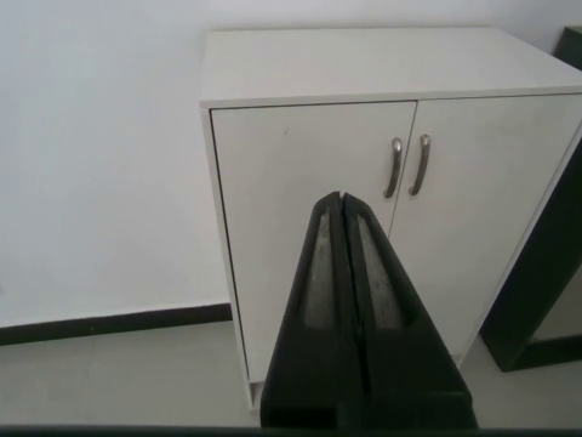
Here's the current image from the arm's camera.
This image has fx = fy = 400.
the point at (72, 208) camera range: 82.0 cm
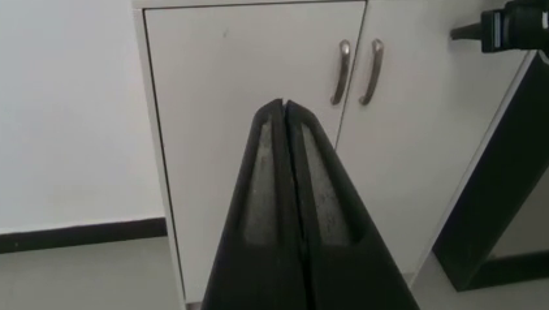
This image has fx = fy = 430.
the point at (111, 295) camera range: 98.4 cm
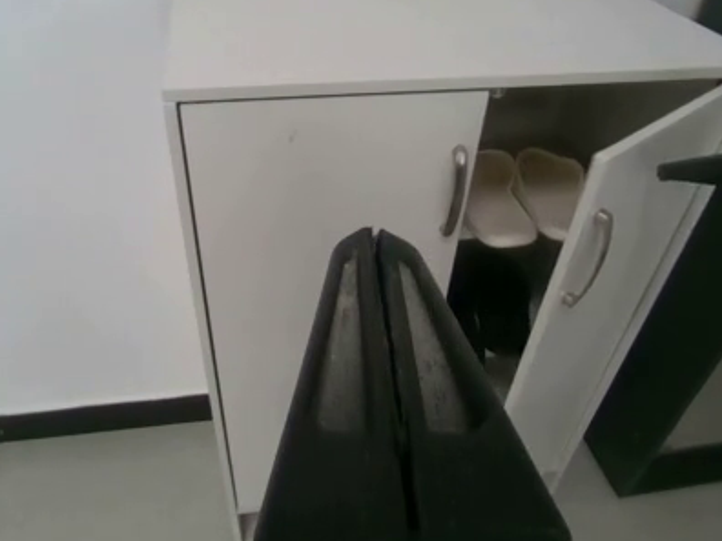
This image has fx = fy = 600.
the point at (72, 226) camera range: 77.7 cm
